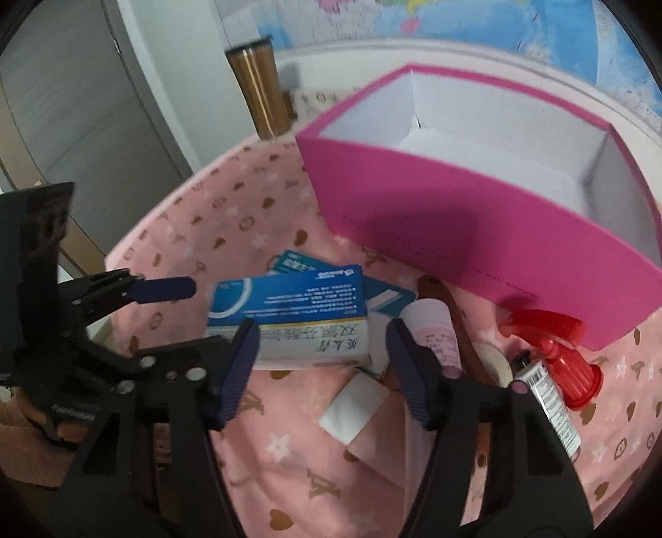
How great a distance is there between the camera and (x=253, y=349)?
10.1cm

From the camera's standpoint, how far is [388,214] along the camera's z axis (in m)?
0.170

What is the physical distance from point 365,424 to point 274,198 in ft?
0.846

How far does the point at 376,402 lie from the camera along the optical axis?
12.1cm

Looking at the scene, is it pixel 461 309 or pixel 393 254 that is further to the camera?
pixel 393 254

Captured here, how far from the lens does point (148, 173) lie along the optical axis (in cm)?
105.0

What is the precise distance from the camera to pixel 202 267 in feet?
0.829

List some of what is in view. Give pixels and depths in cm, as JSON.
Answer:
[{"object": "pink tube", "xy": [435, 331], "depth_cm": 12.5}, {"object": "blue medicine carton", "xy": [290, 319], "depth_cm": 14.5}]

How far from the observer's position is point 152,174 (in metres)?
1.068

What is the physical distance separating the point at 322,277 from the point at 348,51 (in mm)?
406

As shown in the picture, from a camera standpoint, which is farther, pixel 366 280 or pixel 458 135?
pixel 458 135

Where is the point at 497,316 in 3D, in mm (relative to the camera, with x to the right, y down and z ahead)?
(133, 43, 155)

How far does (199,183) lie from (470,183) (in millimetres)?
388

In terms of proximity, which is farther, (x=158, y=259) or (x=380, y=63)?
(x=380, y=63)

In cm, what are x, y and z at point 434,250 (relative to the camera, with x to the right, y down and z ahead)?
(8.0, -0.7, 16.7)

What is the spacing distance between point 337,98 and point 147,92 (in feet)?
3.667

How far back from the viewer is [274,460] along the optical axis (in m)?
0.128

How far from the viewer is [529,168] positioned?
0.227 meters
